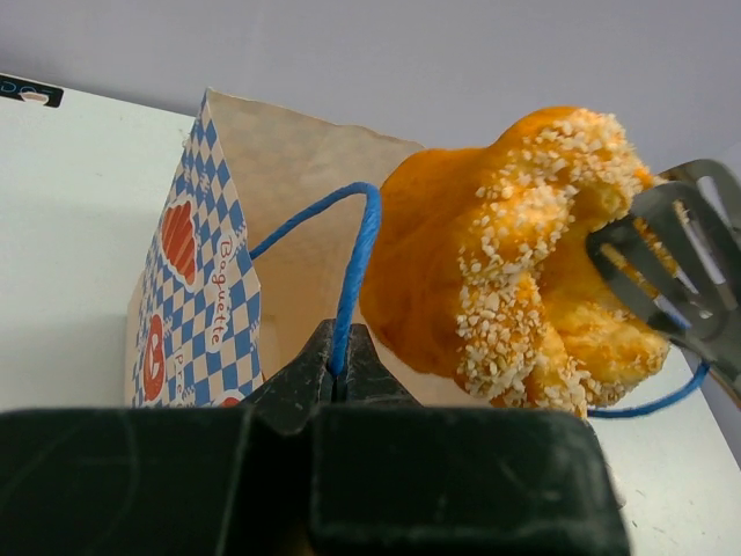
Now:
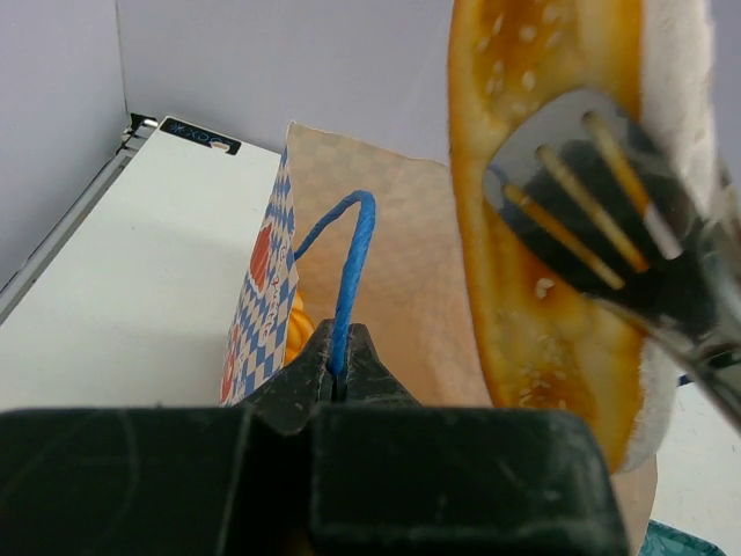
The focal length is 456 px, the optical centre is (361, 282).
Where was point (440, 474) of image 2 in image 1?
on the gripper
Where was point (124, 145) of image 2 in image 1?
out of view
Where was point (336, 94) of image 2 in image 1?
[168, 21]
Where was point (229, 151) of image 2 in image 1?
[49, 102]
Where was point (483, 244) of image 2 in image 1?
moved
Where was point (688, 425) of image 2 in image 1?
hidden
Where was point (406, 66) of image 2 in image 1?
out of view
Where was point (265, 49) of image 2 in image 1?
out of view
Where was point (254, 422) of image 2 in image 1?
on the gripper
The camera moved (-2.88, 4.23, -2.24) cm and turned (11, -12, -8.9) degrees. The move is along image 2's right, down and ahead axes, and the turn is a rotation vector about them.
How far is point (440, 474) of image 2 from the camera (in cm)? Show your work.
Same point in image 1: it moves with the camera, so can't triangulate
Estimated depth ≈ 3.2 cm
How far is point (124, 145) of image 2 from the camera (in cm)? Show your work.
Same point in image 1: out of view, so can't triangulate
Estimated depth ≈ 65.1 cm
